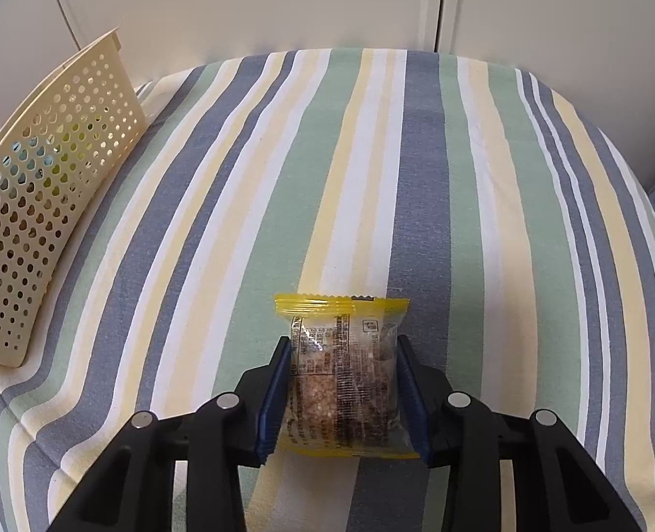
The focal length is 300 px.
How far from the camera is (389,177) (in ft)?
0.542

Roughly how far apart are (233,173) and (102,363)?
144 millimetres

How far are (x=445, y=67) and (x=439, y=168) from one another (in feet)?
0.456

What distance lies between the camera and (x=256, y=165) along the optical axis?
0.179 meters

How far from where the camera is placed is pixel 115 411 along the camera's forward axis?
4.60 inches

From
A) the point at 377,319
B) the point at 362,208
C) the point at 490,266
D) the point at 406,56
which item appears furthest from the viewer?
the point at 406,56

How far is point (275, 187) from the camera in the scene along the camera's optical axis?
0.553ft

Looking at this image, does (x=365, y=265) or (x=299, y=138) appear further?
(x=299, y=138)

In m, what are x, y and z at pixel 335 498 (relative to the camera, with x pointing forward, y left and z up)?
(0.095, -0.002, -0.096)

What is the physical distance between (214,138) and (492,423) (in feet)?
0.761

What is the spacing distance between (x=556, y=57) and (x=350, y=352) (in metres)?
0.339

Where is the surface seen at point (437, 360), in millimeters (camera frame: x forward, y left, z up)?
(119, -48, -41)

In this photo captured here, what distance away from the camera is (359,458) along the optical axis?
4.09 inches

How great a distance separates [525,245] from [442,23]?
0.223 meters

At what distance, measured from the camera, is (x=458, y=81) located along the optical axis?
0.682 ft

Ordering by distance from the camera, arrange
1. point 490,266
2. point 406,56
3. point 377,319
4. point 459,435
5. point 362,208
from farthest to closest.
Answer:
1. point 406,56
2. point 362,208
3. point 490,266
4. point 377,319
5. point 459,435

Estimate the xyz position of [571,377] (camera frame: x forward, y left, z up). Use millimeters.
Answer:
(104, -122, -56)

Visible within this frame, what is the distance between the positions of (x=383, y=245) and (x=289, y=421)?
9.2cm

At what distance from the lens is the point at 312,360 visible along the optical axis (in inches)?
4.30

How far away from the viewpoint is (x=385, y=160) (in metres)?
0.171

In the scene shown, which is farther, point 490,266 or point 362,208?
point 362,208

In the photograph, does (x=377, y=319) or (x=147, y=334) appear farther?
(x=147, y=334)

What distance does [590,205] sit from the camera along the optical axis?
14.6cm
